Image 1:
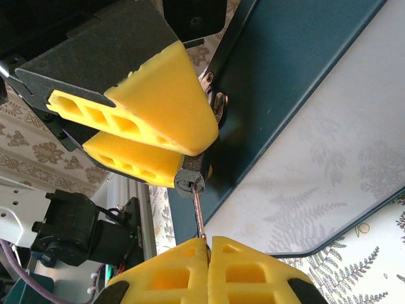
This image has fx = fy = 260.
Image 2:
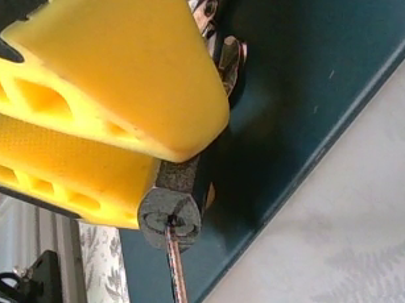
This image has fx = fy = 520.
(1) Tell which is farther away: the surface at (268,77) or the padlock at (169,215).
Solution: The surface at (268,77)
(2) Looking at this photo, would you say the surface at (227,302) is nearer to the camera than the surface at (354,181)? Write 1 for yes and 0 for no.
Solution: 0
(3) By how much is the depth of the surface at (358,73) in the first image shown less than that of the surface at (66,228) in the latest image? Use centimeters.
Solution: 42.4cm
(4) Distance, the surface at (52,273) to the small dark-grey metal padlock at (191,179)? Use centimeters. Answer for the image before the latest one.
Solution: 75.5cm
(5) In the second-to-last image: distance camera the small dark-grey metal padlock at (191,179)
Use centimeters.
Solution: 10.2cm
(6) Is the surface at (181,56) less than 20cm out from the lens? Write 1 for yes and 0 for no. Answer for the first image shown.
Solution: 1
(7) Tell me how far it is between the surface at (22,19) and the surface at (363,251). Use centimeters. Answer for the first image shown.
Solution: 24.1cm
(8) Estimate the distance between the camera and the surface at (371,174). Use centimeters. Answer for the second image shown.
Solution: 11.0cm
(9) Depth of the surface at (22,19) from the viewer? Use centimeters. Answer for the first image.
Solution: 10.1cm
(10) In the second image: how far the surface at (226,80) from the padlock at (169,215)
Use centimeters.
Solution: 4.8cm
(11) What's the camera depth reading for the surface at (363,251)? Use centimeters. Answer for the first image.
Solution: 18.2cm
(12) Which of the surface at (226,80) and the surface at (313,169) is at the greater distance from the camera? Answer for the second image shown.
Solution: The surface at (226,80)
